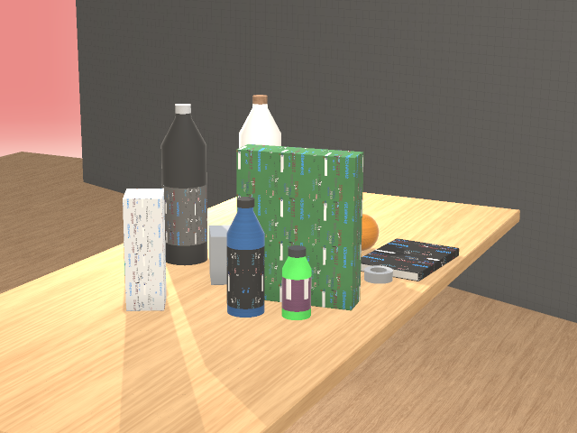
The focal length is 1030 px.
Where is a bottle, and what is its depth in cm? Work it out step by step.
Position in the image: (245, 262)
Opposite edges: (245, 197), (245, 317)
Size in the image = 317 - 197 = 120 px
Real size: about 20.3 cm
Depth = focal length * real size / size in the image = 1030 * 20.3 / 120 = 174.2 cm
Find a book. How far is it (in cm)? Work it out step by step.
Position in the image: (410, 258)
Opposite edges: (368, 253), (443, 265)
Size in the image = sqrt((443 - 368)^2 + (265 - 253)^2) = 76 px
Real size: about 15.0 cm
Depth = focal length * real size / size in the image = 1030 * 15.0 / 76 = 203.3 cm
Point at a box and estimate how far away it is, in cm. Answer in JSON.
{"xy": [307, 216], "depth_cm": 175.6}
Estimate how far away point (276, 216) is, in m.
1.775
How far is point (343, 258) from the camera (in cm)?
175.3
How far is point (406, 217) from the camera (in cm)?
240.8
